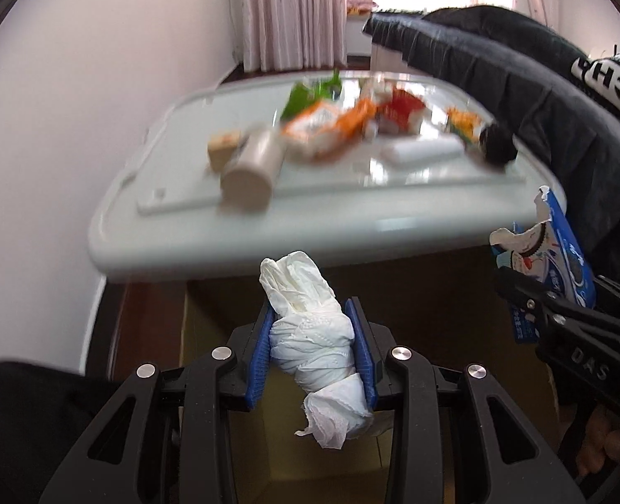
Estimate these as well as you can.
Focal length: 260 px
Input: For this image, is the camera closer to pixel [337, 65] or not, when compared with pixel [357, 318]? Yes or no?
Output: No.
Input: Pixel [250, 86] — depth? Measure in millimetres. Roughly is fine.
Output: 441
Input: How far back is pixel [518, 326] relative to pixel [343, 329], as seen by the camera? Measure in millimetres. Roughly is fine.
Output: 23
Input: How much more distant from the viewpoint is pixel [307, 148] than pixel [157, 247]? Measure in millimetres. Roughly is fine.
Output: 41
Input: Can you estimate how far pixel [518, 326] is from pixel [250, 86]? Measure in millimetres. Roughly is fine.
Output: 570
